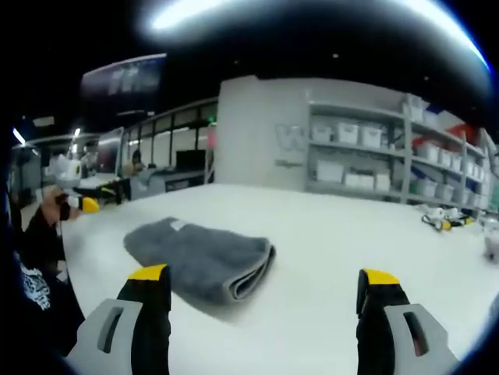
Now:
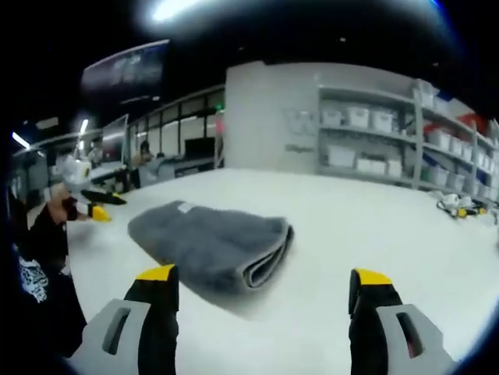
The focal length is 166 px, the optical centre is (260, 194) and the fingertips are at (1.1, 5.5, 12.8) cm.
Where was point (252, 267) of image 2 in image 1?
[237, 282]
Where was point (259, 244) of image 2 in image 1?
[247, 261]
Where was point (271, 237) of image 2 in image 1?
[256, 255]
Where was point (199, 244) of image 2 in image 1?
[191, 261]
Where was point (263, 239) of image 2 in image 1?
[250, 257]
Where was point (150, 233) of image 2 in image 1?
[145, 249]
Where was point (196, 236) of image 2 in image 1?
[189, 253]
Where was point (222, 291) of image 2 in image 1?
[211, 301]
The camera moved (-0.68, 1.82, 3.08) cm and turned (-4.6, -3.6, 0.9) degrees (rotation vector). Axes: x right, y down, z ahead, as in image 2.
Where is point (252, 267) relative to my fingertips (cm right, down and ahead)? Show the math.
Match in image 1: (237, 282)
Lens distortion: too large to triangulate
Depth by eye ~ 17.4 cm
Right of the camera ~ -0.9 cm
Down from the camera ~ 8.2 cm
Offset = (right, down, depth) - fingertips = (-0.9, 8.2, 17.4) - (1.1, 5.5, 12.8) = (-2.0, 2.7, 4.6) cm
If I closed now, would that point be between the fingertips? no
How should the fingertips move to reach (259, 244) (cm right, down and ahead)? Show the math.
Match in image 1: (247, 261)
Lens distortion: small
Without the rotation = (247, 261) rotated by (4.6, 3.6, -0.9) degrees = (259, 246)
Shift in y = 246 - 244 = 2 px, too small to triangulate
Depth by eye ~ 24.1 cm
Right of the camera ~ -0.2 cm
Down from the camera ~ 7.4 cm
Offset = (right, down, depth) - fingertips = (-0.2, 7.4, 24.1) - (1.1, 5.5, 12.8) = (-1.3, 1.9, 11.3) cm
If I closed now, would that point be between the fingertips? no
